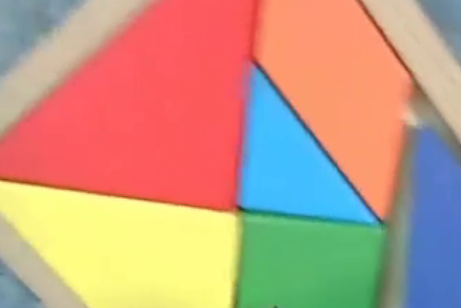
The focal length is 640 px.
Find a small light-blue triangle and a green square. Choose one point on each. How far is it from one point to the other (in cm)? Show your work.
Small light-blue triangle: at (291, 178), depth: about 14.9 cm
Green square: at (312, 270), depth: about 15.6 cm
Difference in the image plane: about 2.2 cm
Depth difference = 15.6 - 14.9 = 0.7 cm
Straight-line distance = sqrt(difference in the image plane^2 + depth difference^2) = sqrt(2.2^2 + 0.7^2) = 2.3 cm
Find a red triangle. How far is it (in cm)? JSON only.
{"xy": [142, 122], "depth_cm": 14.9}
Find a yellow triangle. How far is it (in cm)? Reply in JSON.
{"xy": [149, 264], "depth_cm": 16.0}
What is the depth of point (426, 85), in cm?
14.2
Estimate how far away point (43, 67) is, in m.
0.148
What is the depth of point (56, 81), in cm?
14.8
